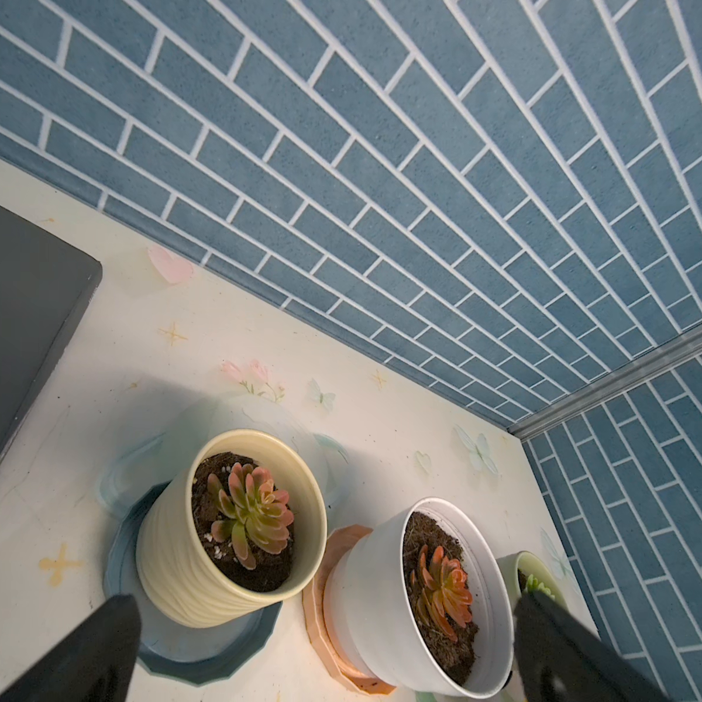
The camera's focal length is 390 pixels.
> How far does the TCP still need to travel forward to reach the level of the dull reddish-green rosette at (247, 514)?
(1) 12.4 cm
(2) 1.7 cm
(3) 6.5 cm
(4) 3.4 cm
1
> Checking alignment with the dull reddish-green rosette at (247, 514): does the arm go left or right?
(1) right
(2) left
2
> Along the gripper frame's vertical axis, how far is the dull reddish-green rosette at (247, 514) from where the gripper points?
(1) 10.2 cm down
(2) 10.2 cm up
1
